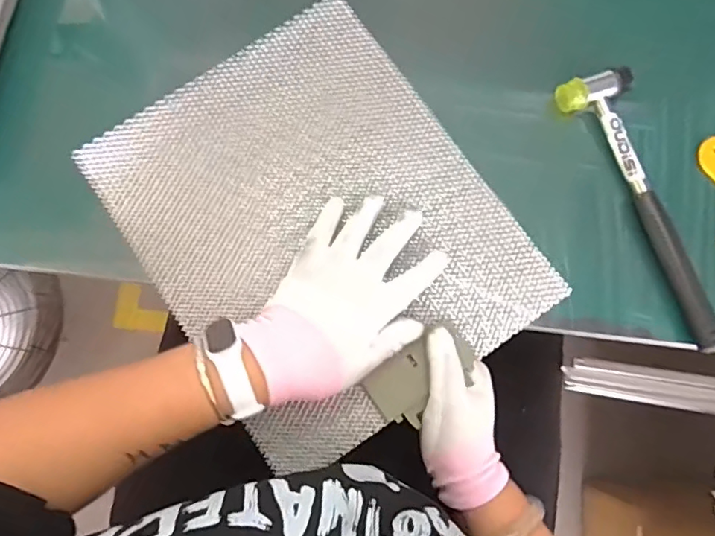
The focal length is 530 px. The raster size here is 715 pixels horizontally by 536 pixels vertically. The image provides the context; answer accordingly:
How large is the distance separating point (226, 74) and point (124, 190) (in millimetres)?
132

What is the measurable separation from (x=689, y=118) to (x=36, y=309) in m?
1.13

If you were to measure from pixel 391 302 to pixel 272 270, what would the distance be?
0.10 meters

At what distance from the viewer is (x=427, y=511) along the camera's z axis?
32.2cm

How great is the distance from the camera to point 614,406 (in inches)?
42.74

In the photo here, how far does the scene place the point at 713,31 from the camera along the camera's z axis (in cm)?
69.7

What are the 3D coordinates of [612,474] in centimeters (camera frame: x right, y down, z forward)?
(49.4, 40.1, 105.4)

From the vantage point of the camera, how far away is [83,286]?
3.559 feet

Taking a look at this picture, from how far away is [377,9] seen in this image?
0.75 meters

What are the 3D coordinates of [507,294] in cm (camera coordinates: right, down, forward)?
(12.1, 2.1, 43.4)

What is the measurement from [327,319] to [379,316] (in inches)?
1.58

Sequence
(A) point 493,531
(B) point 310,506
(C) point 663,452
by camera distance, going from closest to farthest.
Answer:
(B) point 310,506 < (A) point 493,531 < (C) point 663,452

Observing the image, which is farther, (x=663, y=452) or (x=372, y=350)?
(x=663, y=452)

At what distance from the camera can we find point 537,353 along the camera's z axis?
625 millimetres

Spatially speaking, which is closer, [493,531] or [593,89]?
[493,531]

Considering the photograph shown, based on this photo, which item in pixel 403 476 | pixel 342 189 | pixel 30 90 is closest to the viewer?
pixel 342 189

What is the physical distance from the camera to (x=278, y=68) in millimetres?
458

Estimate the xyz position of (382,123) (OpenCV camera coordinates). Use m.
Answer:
(0.021, -0.125, 0.456)

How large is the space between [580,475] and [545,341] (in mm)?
646

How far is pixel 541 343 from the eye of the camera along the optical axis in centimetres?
62.7

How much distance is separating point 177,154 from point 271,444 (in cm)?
25.3

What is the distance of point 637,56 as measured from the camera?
0.77m

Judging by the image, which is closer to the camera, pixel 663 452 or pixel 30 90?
pixel 30 90
